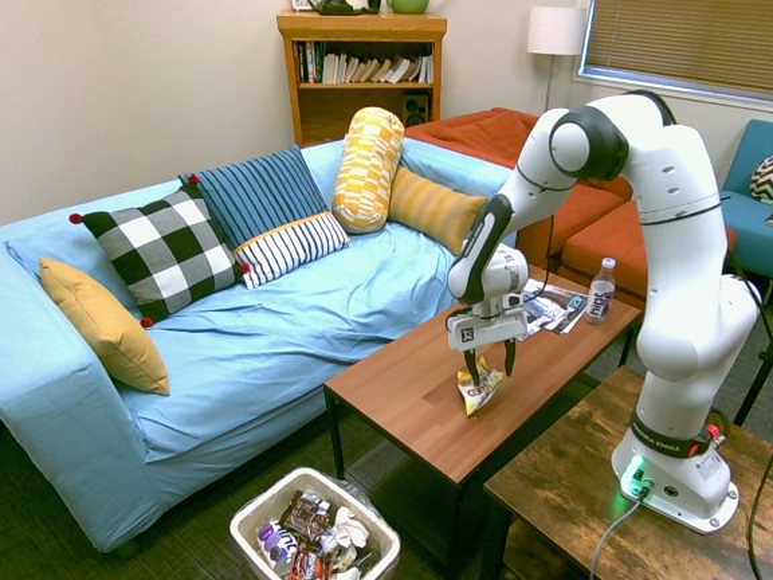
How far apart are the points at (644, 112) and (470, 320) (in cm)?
57.7
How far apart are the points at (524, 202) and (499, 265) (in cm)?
17.7
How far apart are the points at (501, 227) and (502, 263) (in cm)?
13.7
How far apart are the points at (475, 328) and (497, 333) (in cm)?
5.8
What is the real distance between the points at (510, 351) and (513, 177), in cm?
46.5
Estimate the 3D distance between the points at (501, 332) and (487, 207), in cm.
36.3
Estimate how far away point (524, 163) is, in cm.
92.0
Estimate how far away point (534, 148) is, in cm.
89.0
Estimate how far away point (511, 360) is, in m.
1.29
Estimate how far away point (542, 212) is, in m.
0.96
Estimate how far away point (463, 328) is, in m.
1.21
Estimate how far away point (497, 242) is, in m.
0.99
